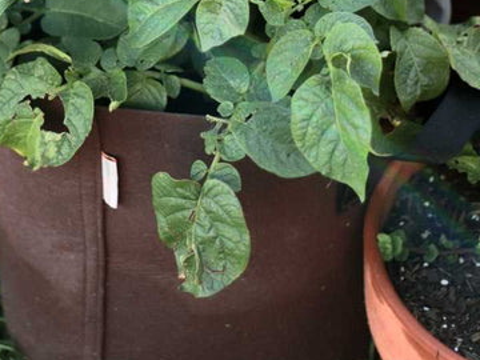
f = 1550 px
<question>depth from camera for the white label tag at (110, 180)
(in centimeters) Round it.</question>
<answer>134 cm</answer>
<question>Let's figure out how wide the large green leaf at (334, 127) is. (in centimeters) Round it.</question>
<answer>6 cm</answer>
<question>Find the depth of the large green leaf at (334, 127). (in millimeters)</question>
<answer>1143 mm</answer>
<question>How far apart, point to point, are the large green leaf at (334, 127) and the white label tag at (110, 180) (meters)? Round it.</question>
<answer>0.26 m</answer>
